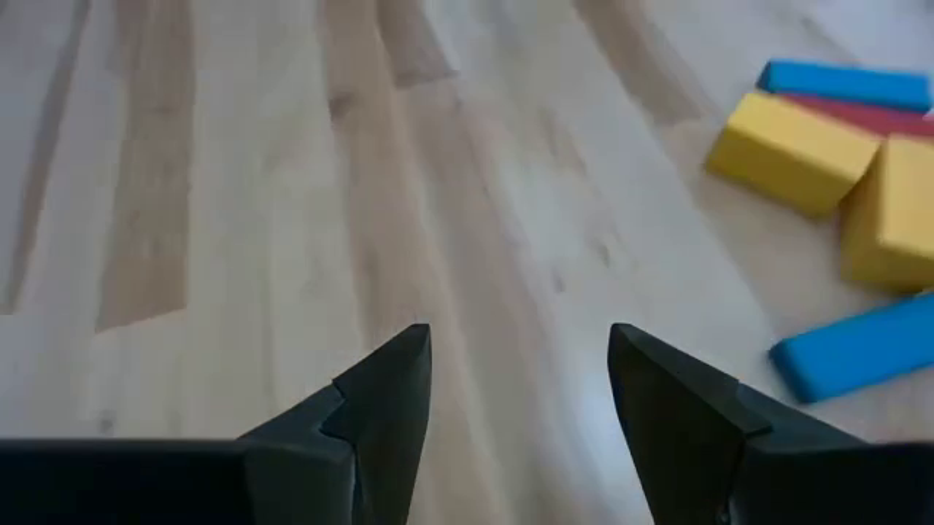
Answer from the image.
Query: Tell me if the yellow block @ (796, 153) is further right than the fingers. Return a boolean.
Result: true
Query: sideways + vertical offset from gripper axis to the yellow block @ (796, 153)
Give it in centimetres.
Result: 13.4 centimeters right and 2.9 centimeters up
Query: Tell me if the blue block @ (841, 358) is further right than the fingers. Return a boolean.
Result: true
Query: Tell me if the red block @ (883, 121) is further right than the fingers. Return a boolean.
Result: true
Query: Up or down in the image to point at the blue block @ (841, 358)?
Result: down
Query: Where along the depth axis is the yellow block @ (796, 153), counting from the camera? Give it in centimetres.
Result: about 21.3 centimeters
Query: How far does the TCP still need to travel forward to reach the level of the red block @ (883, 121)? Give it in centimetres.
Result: about 15.0 centimeters
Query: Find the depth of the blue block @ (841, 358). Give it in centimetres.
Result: about 18.2 centimeters
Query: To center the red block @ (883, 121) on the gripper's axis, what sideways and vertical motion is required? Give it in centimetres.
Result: 19.3 centimeters right and 4.1 centimeters up
